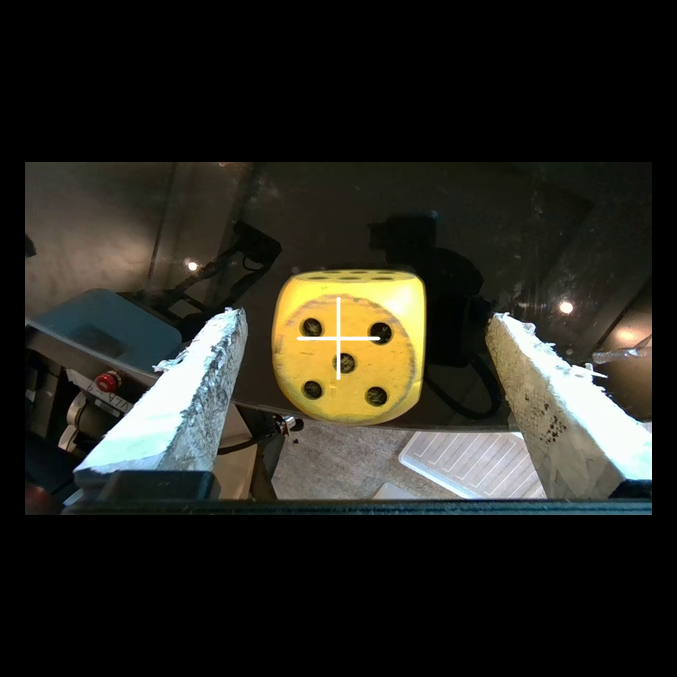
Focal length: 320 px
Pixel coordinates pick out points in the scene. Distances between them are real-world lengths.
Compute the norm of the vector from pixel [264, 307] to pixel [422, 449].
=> around 22.4in
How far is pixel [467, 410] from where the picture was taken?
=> around 6.4in
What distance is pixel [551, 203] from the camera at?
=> around 5.1in
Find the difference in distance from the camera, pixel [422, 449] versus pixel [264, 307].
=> around 18.6in
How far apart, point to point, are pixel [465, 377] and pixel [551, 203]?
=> around 3.3in
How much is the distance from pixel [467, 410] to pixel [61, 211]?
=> around 9.6in
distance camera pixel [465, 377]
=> around 6.2in
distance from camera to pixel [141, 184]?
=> around 6.3in
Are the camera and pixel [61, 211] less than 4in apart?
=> no
